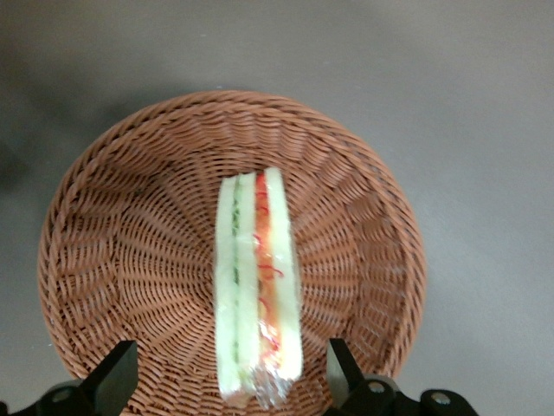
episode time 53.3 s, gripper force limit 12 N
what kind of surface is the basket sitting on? It's on a plain, smooth grey surface.
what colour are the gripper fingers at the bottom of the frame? black
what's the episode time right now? 53.3 s
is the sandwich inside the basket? Yes, it's lying in the basket.
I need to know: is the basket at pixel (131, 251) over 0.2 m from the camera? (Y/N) Y
